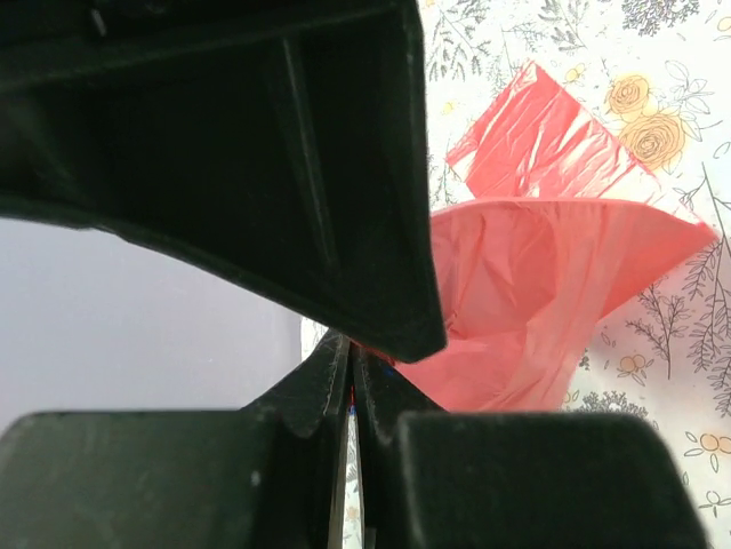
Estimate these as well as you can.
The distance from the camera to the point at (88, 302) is 51.3 centimeters.
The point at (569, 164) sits 35.1 centimeters from the camera.
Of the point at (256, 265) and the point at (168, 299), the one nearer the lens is the point at (256, 265).
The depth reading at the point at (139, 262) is 55.6 centimeters.
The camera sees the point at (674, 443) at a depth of 28.0 centimeters.
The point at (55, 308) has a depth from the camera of 49.2 centimeters.
